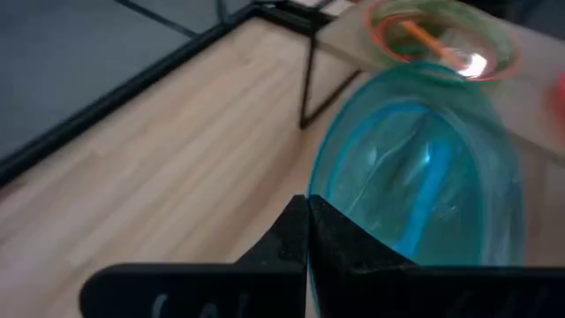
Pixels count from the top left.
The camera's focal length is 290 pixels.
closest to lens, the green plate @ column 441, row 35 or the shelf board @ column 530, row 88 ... the shelf board
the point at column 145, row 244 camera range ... 12 inches
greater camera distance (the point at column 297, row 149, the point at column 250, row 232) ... the point at column 297, row 149
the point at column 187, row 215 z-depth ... 13 inches
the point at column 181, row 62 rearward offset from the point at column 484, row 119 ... 9 inches
